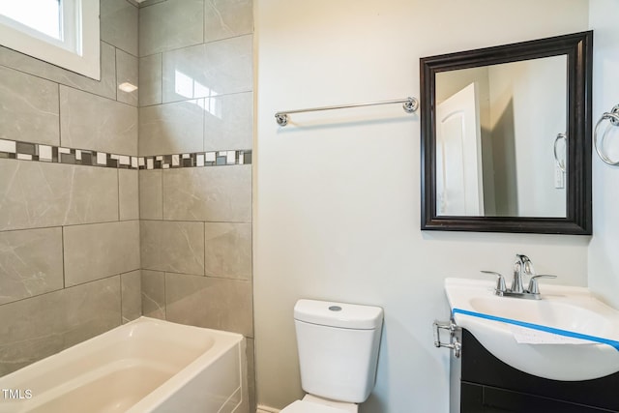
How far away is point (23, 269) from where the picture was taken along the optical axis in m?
1.30

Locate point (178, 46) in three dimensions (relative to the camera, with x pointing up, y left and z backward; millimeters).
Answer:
(987, 810, -1729)

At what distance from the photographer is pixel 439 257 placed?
1297 mm

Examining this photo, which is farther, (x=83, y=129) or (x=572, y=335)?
(x=83, y=129)

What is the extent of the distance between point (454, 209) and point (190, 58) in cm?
171

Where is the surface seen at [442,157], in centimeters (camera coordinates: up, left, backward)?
(22, -61, -127)

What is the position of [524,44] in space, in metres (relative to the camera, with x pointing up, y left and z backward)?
(0.67, -0.89, -1.15)

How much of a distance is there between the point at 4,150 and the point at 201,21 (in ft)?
3.89

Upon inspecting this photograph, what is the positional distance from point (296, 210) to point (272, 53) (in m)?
0.88

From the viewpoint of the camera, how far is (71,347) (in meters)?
1.48

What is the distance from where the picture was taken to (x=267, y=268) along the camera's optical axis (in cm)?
159

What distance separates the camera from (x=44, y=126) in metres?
1.37

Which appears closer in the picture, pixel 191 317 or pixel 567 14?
pixel 567 14

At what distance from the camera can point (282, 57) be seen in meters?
1.53

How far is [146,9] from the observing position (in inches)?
71.4

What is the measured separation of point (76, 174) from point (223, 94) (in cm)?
90

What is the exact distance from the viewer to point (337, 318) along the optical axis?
1280 millimetres

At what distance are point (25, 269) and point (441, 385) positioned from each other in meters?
2.01

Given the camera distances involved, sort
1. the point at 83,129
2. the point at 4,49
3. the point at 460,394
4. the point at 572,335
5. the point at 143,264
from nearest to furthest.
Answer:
the point at 572,335, the point at 460,394, the point at 4,49, the point at 83,129, the point at 143,264

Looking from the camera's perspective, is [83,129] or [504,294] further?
[83,129]

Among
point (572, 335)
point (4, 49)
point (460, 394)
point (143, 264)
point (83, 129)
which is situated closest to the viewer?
point (572, 335)

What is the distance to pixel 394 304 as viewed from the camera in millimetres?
1365

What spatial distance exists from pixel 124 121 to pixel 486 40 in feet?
6.65
